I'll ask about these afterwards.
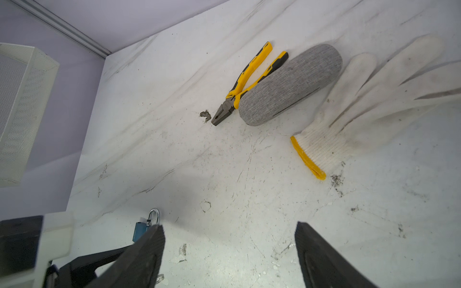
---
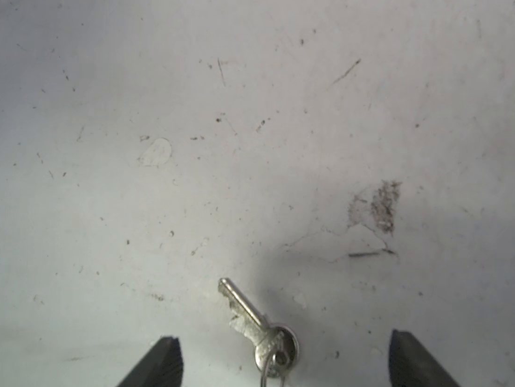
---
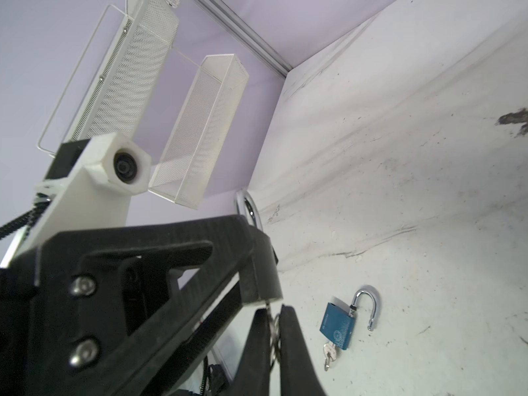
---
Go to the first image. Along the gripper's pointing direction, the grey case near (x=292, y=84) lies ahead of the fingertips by 18 cm.
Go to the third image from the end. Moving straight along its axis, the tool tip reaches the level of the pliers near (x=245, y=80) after 26 cm.
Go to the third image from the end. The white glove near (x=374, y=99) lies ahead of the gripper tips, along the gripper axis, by 14 cm.
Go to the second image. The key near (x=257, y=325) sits 4 cm from the gripper's fingertips.
